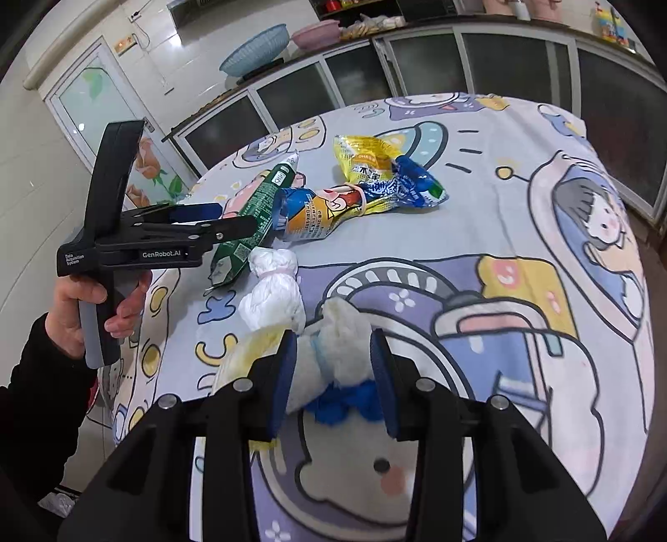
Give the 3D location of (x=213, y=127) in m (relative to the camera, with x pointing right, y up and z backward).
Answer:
(-0.685, 0.817, -1.174)

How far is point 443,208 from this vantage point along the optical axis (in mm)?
222

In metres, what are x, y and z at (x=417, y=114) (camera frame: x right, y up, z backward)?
(0.146, 0.275, -0.373)

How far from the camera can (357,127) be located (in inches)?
16.29

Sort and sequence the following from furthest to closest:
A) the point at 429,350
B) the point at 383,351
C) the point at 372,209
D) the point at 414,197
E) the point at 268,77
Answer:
the point at 268,77 > the point at 372,209 > the point at 414,197 > the point at 429,350 > the point at 383,351

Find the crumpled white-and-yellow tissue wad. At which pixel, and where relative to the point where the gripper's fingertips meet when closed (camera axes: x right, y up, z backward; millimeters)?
(340, 346), offset (3, -5, -9)

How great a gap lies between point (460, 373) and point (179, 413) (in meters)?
0.15

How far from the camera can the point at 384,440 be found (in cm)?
12.9

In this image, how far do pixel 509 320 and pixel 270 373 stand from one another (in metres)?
0.15

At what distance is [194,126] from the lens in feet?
3.62

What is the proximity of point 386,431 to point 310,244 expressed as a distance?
18.7 centimetres

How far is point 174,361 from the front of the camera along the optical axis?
0.23 meters

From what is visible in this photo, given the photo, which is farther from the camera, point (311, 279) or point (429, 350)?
point (311, 279)

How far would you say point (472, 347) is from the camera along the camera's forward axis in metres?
0.14

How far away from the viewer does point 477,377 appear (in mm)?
129

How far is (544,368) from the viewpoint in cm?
11.0

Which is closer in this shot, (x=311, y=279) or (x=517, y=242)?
(x=517, y=242)

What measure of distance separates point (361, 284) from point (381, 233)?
0.185ft
